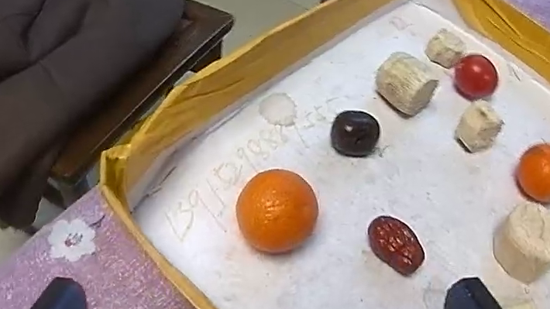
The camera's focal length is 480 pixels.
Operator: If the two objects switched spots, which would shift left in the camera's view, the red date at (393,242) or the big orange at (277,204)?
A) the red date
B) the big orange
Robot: A
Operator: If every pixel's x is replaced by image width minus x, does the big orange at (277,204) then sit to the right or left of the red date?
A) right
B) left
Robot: A
